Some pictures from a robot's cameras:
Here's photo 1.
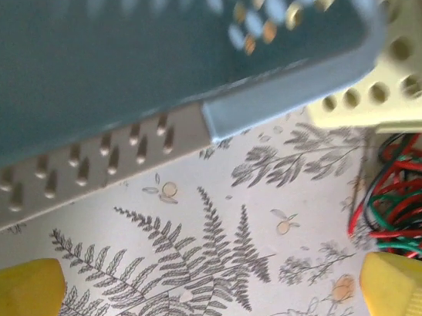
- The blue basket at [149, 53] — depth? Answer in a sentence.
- Measured from the camera, the blue basket at [149, 53] is 14.8 cm away.
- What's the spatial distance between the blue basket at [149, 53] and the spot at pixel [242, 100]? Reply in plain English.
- Straight-line distance, the blue basket at [149, 53] to the spot at pixel [242, 100]: 9.3 cm.
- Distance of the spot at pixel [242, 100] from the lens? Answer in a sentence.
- From where the picture was taken, the spot at pixel [242, 100] is about 7.2 cm away.
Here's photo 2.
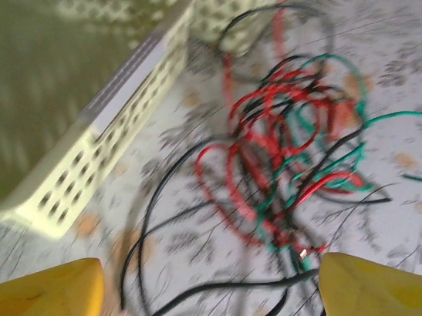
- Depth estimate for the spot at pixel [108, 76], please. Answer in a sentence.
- The camera is separated from the spot at pixel [108, 76] by 27.8 cm.
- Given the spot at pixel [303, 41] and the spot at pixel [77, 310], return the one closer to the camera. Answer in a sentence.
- From the camera's viewpoint, the closer of the spot at pixel [303, 41] and the spot at pixel [77, 310] is the spot at pixel [77, 310].
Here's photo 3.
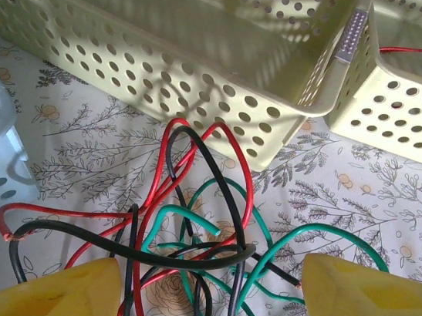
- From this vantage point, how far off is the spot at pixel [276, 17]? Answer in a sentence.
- Relative to the camera, the spot at pixel [276, 17] sits at a depth of 34.0 cm.
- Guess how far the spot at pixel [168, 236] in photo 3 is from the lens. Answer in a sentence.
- The depth of the spot at pixel [168, 236] in photo 3 is 19.8 cm.
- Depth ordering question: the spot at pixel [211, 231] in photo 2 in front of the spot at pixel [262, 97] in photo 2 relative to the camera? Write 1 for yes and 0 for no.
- 1
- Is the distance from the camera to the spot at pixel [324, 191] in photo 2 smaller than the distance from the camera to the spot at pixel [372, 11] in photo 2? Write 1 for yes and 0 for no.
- 1
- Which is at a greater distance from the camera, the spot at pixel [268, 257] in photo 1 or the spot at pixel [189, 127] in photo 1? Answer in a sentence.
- Between the spot at pixel [268, 257] in photo 1 and the spot at pixel [189, 127] in photo 1, the more distant from the lens is the spot at pixel [268, 257] in photo 1.
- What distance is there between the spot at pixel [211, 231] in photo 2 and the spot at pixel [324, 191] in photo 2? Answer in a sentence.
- The spot at pixel [211, 231] in photo 2 and the spot at pixel [324, 191] in photo 2 sit about 9.5 cm from each other.
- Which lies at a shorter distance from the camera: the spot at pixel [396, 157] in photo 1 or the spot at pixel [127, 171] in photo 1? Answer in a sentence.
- Comparing how far the spot at pixel [396, 157] in photo 1 and the spot at pixel [127, 171] in photo 1 are from the camera, the nearer is the spot at pixel [127, 171] in photo 1.
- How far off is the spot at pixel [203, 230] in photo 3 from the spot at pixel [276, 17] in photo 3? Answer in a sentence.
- The Euclidean distance from the spot at pixel [276, 17] in photo 3 to the spot at pixel [203, 230] in photo 3 measures 26.0 cm.
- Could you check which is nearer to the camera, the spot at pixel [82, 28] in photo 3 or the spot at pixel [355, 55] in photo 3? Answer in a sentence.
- Between the spot at pixel [355, 55] in photo 3 and the spot at pixel [82, 28] in photo 3, the nearer to the camera turns out to be the spot at pixel [82, 28] in photo 3.
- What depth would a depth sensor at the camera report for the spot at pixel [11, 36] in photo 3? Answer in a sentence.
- The camera is separated from the spot at pixel [11, 36] in photo 3 by 25.7 cm.
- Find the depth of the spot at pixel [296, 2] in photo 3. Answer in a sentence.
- From the lens, the spot at pixel [296, 2] in photo 3 is about 31.8 cm away.
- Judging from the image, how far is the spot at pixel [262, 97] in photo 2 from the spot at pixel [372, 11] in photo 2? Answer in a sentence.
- The distance of the spot at pixel [262, 97] in photo 2 from the spot at pixel [372, 11] in photo 2 is about 20.7 cm.
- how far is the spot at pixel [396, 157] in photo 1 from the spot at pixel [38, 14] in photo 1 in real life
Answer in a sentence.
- A string stretched from the spot at pixel [38, 14] in photo 1 to the spot at pixel [396, 157] in photo 1 would measure 20.7 cm.
